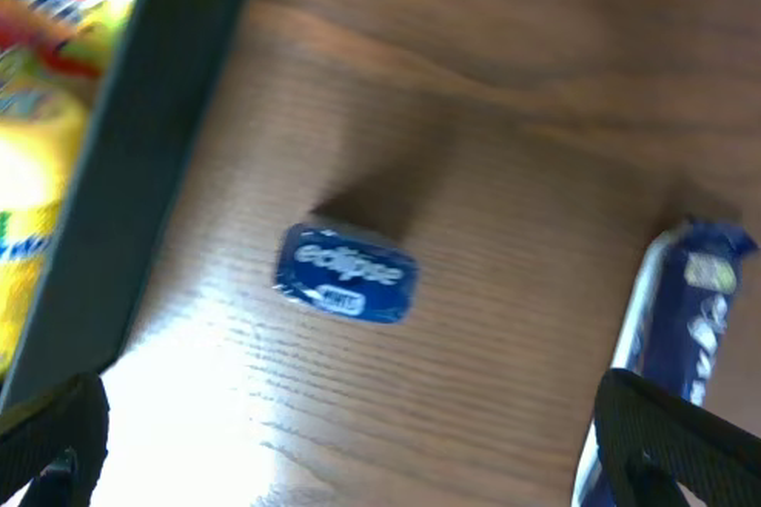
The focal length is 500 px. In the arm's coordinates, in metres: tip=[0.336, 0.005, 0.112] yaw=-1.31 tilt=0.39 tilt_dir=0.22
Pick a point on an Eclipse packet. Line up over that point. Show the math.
Eclipse packet: at (345, 275)
Spot straight below the gripper: (339, 295)
Offset right in the picture ~ 0.001 m
Offset up in the picture ~ 0.020 m
Picture right, in the arm's axes = (cos(yaw), sin(yaw)) = (cos(-1.31), sin(-1.31)) = (0.258, -0.966)
Picture up, in the arm's axes = (-sin(yaw), cos(yaw)) = (0.966, 0.258)
Move = offset right * picture right + offset up * picture up = 0.001 * (0.258, -0.966) + 0.020 * (0.966, 0.258) = (0.020, 0.004) m
Goal = tip + move = (0.336, 0.005) + (0.020, 0.004) = (0.356, 0.009) m
Distance to move = sqrt(0.020**2 + 0.004**2) = 0.02040 m
Lined up already (within 0.02 m)? 0.02040 >= 0.02, so no
